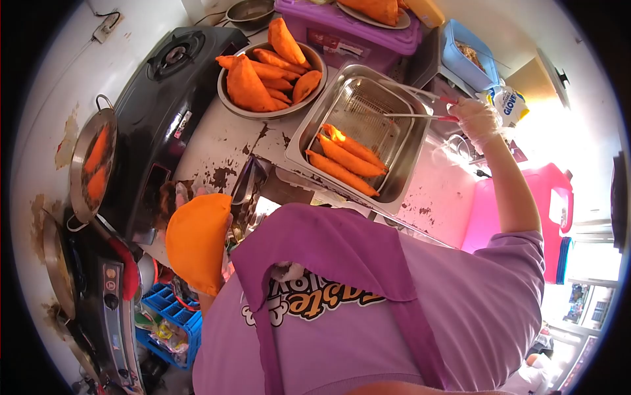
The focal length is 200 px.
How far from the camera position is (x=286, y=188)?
31.03 inches

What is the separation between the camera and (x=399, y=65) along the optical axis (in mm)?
582

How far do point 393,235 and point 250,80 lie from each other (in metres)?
0.392

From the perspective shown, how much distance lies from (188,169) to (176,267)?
0.330 m

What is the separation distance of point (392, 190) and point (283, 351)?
440 millimetres

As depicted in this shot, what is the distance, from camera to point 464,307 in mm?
140

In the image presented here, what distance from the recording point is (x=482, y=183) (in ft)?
1.771

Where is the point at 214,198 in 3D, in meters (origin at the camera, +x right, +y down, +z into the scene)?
(-0.172, -0.006, 0.299)

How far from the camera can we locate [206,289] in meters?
0.291

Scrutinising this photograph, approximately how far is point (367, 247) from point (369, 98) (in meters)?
0.454

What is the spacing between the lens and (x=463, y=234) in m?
0.586

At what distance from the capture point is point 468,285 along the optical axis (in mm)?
161

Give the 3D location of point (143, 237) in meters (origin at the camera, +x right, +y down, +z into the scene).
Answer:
(-0.484, 0.097, 0.389)

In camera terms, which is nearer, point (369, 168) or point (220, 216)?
point (220, 216)

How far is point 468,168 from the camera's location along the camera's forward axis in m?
0.576

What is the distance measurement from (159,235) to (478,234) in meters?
0.835

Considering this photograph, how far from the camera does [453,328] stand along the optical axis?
0.410ft

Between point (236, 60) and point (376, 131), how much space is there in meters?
0.433

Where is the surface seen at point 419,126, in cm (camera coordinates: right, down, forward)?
(26.9, -20.4, 46.5)
